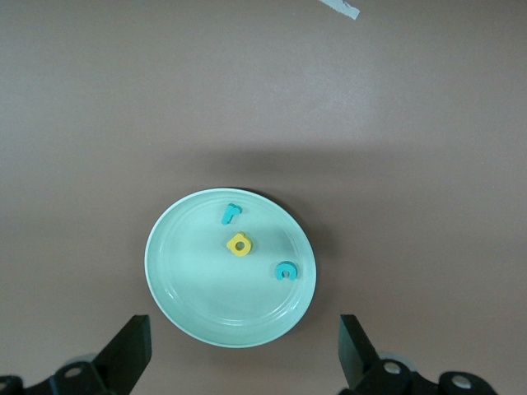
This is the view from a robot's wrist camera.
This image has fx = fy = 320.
Along the tool axis, the green plate at (177,296) sits beyond the tool tip by 22.3 cm.
